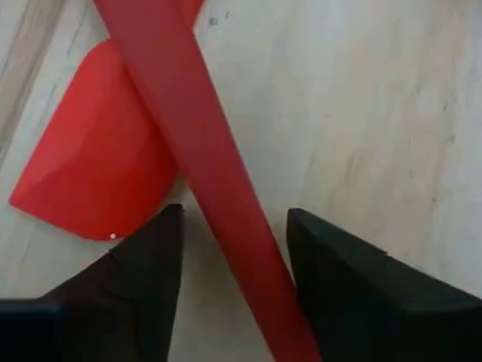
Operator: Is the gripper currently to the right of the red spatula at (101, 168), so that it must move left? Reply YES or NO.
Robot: YES.
